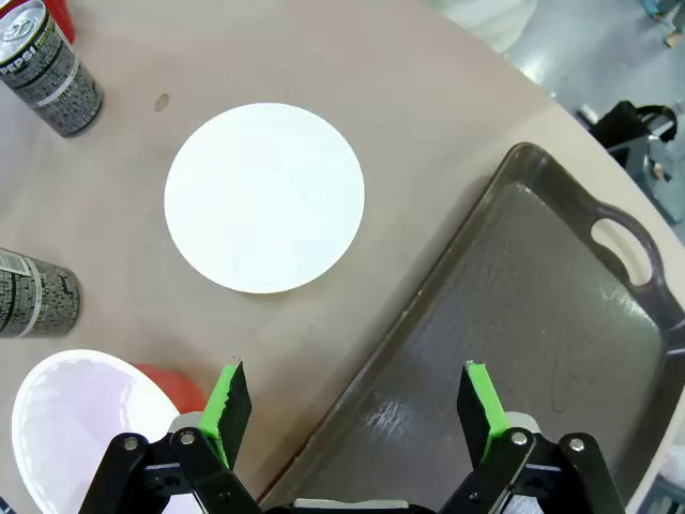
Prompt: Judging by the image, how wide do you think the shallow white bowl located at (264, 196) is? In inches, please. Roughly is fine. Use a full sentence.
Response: The width of the shallow white bowl located at (264, 196) is 5 in.

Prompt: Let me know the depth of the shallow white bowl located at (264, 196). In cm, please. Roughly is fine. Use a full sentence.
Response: The estimated depth of the shallow white bowl located at (264, 196) from the camera is 22 cm.

